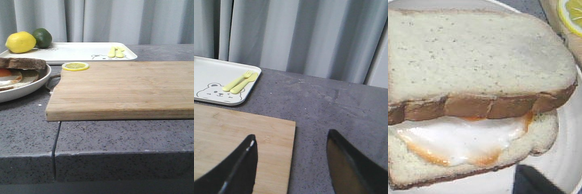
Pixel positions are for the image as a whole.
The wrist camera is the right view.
the sandwich @ (465, 95) depth from viewpoint (cm):
27
the point at (527, 97) depth from viewpoint (cm):
28
the point at (497, 18) depth from viewpoint (cm):
34
the point at (437, 108) depth from viewpoint (cm):
27
